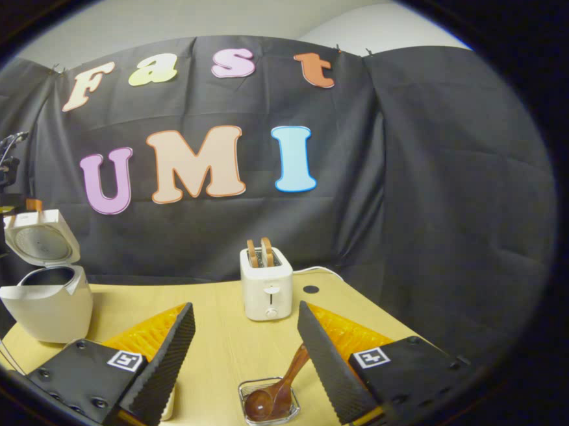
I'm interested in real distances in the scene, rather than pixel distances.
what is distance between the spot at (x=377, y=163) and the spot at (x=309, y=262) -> 61.7 centimeters
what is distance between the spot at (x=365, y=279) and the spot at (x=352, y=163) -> 62.4 centimeters
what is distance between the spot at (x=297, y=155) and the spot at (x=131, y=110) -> 73.8 centimeters
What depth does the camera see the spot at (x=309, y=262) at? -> 88.7 centimeters
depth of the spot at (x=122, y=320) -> 38.0 centimeters
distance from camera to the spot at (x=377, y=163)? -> 91.4 centimeters
